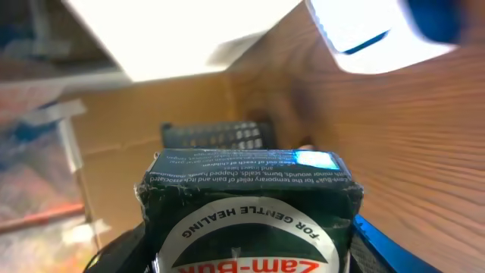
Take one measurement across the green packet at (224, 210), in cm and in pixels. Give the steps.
Physical size ≈ 6.0 cm
Opposite edges: (142, 210), (357, 212)
Size in pixels = √((357 − 142)² + (212 − 210)²) = 215 px
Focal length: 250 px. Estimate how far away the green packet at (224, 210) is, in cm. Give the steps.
Depth = focal length × physical size / size in pixels = 250 × 6.0 / 215 = 7.0 cm
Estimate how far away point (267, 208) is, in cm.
6.7
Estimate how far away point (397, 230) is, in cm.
32.5
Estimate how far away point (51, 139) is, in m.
0.871
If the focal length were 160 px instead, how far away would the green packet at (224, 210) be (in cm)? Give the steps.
Depth = focal length × physical size / size in pixels = 160 × 6.0 / 215 = 4.5 cm
